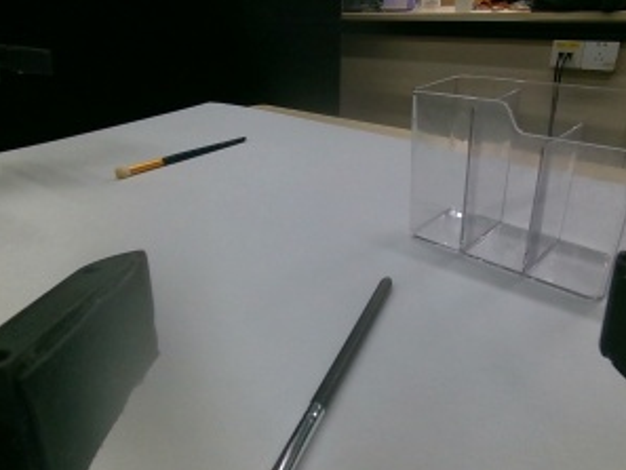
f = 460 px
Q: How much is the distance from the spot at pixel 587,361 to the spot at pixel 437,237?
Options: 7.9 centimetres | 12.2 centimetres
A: 12.2 centimetres
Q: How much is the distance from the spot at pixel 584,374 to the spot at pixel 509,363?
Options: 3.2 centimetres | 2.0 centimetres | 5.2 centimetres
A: 3.2 centimetres
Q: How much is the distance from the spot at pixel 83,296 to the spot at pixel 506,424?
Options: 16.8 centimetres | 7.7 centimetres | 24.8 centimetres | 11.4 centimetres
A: 16.8 centimetres
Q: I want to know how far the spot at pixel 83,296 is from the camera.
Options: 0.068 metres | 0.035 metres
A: 0.068 metres
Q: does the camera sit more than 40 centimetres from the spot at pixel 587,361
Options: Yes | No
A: No
